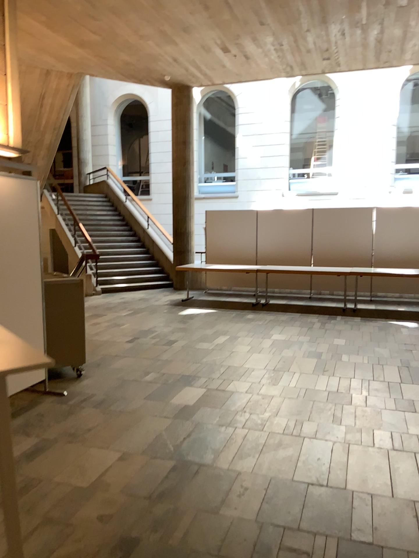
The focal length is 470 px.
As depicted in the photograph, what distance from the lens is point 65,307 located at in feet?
14.6

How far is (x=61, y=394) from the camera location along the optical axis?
415 cm

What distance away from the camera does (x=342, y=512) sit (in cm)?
246

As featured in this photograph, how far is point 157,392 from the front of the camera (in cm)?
419

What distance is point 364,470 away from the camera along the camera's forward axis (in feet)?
9.47

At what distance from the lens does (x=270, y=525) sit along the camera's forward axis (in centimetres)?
236

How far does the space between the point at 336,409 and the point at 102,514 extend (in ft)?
6.99

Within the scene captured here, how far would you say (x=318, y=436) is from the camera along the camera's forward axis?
3.37 metres

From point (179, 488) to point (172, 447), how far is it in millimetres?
527

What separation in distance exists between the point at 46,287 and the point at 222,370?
192 cm

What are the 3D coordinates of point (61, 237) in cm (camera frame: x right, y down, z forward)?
(-138, -33, 436)

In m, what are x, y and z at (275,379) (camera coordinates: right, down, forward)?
(0.65, 1.04, 4.53)

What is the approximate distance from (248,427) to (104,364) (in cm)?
197

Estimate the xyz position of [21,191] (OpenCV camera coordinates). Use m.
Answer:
(-1.54, -0.67, 3.84)

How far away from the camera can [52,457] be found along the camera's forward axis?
304cm

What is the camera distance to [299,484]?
8.96ft

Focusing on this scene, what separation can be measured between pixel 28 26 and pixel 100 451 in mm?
3624
